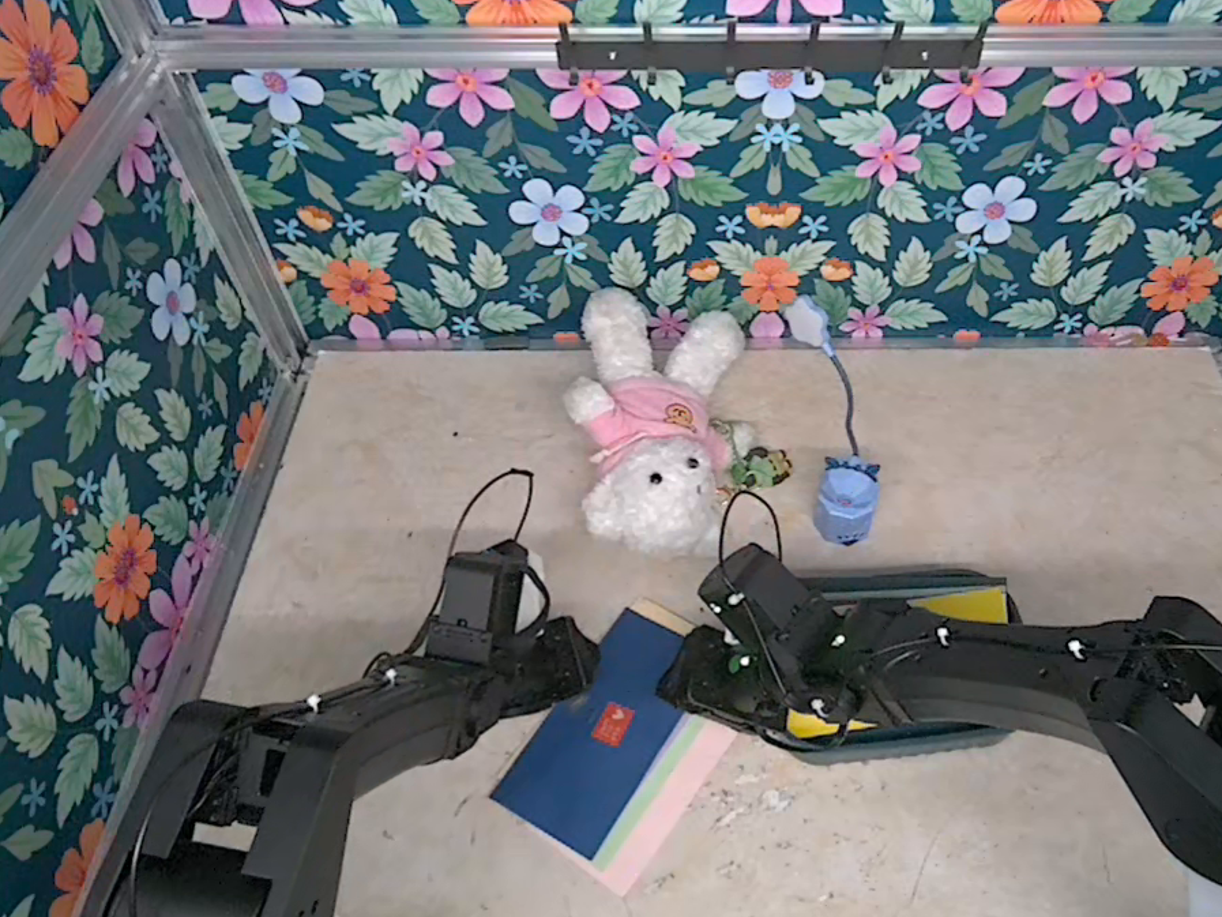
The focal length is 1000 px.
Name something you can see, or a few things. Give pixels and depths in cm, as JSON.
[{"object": "pink envelope", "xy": [710, 741], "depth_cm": 91.0}, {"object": "small green flower toy", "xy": [767, 469], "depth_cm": 108.5}, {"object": "dark teal storage box", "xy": [897, 594], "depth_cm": 92.3}, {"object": "blue cat desk lamp", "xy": [848, 493], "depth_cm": 98.6}, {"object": "white plush bunny toy", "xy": [658, 453], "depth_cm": 99.0}]
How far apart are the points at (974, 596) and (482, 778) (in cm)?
47.8
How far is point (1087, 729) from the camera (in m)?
0.504
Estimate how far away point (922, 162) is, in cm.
107.2
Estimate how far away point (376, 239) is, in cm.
114.0
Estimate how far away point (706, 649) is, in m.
0.815
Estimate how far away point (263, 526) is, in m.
1.069
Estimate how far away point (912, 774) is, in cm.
89.0
